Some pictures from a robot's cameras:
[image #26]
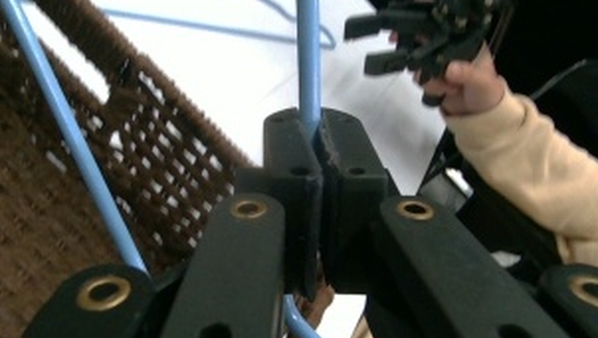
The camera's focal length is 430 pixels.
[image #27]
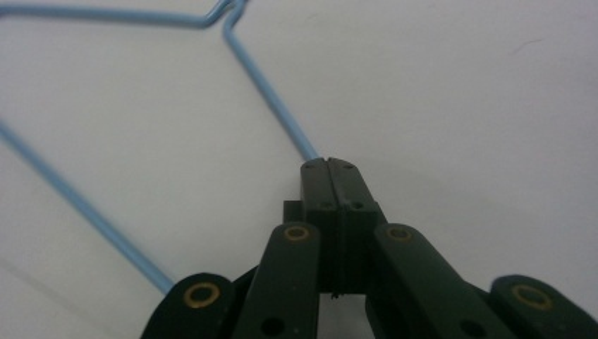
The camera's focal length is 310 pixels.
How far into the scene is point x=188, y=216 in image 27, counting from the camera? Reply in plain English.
Along the camera's viewing axis, point x=188, y=216 in image 27 is 4.7 in out.
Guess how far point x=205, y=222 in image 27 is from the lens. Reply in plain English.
The camera is separated from point x=205, y=222 in image 27 by 4.6 in.
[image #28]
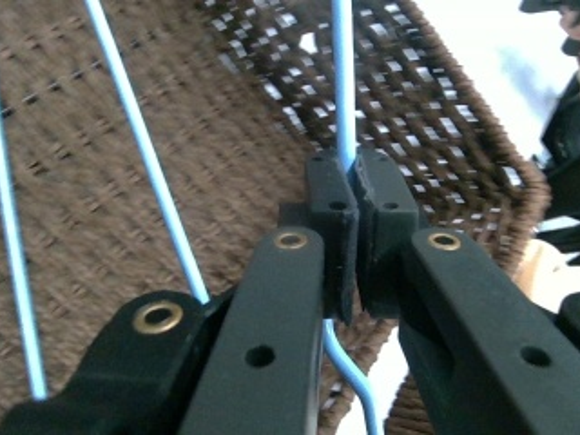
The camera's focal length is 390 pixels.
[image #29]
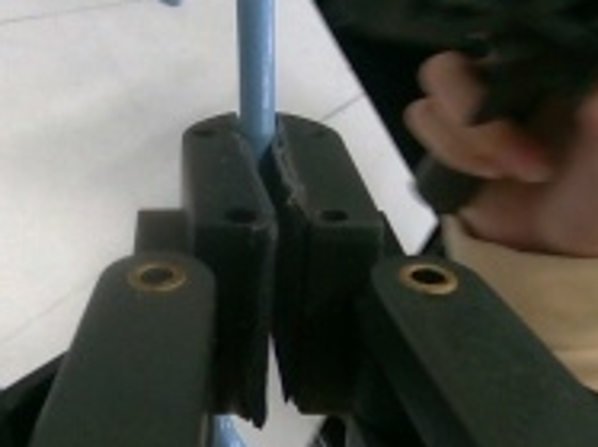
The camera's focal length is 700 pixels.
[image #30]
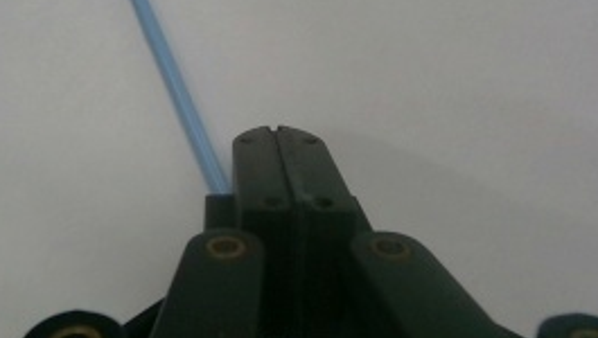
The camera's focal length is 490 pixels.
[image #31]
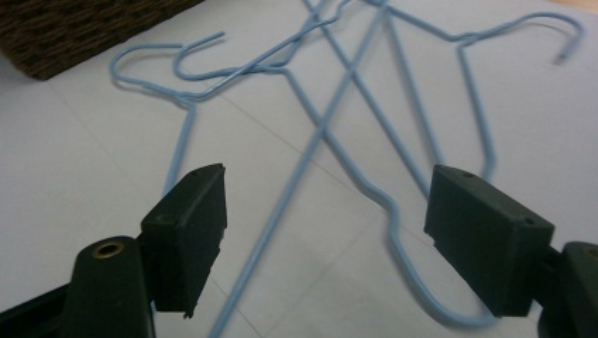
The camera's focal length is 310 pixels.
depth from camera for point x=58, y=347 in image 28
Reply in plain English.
As far as I can tell, point x=58, y=347 in image 28 is 6.9 in from the camera.
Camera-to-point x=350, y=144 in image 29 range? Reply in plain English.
The camera sees point x=350, y=144 in image 29 at a depth of 17.7 in.
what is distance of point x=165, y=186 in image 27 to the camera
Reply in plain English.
Point x=165, y=186 in image 27 appears at a camera distance of 4.9 in.
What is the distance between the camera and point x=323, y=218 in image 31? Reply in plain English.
Point x=323, y=218 in image 31 appears at a camera distance of 7.0 in.
